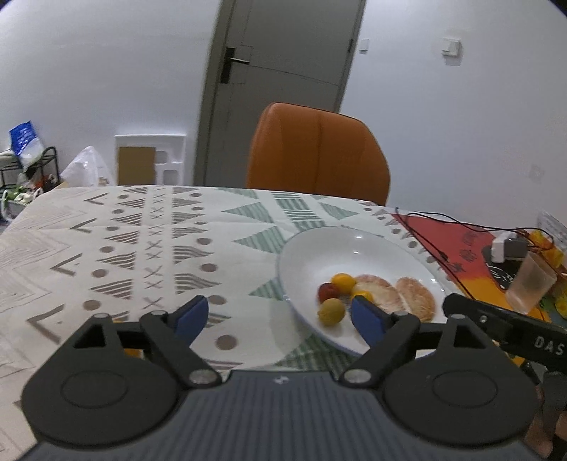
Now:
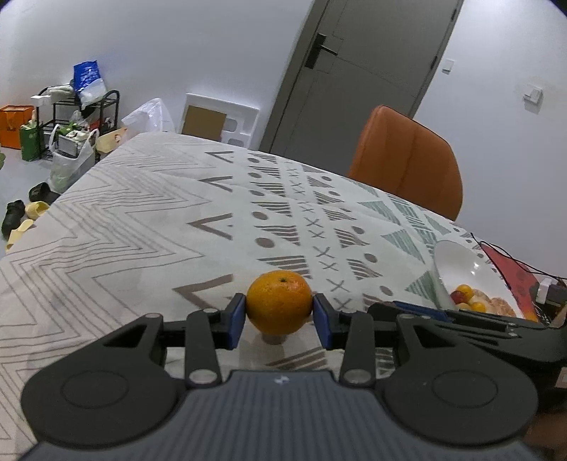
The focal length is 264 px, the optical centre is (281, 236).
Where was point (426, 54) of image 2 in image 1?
[340, 40]
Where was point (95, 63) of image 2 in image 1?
[28, 123]
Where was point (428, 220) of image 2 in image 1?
[324, 208]
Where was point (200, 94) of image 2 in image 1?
[128, 133]
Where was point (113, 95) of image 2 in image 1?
[50, 151]
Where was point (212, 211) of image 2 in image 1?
[69, 254]
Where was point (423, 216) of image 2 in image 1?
[318, 204]
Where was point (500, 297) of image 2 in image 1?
[408, 276]
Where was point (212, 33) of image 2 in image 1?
[128, 72]
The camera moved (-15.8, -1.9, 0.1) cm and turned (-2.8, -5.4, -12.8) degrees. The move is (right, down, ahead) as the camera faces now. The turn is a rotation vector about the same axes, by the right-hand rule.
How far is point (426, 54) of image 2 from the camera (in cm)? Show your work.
Match in image 1: (340, 40)
Lens distortion: too large to triangulate
Depth ≈ 121.3 cm
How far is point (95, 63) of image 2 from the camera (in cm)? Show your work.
Match in image 1: (28, 123)
Lens distortion: too large to triangulate
Depth ≈ 106.5 cm
